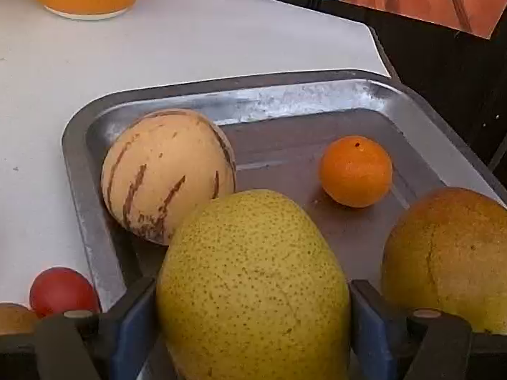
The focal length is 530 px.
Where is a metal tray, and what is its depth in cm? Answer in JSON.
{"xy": [248, 94], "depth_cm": 27.7}
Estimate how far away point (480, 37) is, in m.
0.800
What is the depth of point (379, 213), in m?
0.247
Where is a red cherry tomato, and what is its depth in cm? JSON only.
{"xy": [63, 293], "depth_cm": 15.8}
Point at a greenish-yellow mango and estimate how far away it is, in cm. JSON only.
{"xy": [254, 310], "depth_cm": 11.7}
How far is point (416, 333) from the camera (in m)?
0.099
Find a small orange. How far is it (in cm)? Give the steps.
Position in the image: (354, 172)
Edges: (317, 172), (393, 172)
Size in the image = 393 - 317 = 76 px
True size: about 3.4 cm
Distance from the camera = focal length * true size / size in the image = 530 * 3.4 / 76 = 23.7 cm
